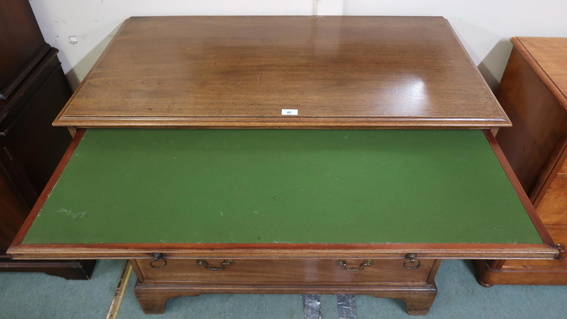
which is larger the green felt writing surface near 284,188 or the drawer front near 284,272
green felt writing surface
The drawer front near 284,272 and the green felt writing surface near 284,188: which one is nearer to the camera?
green felt writing surface
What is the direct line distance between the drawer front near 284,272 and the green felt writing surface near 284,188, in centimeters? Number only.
35.8
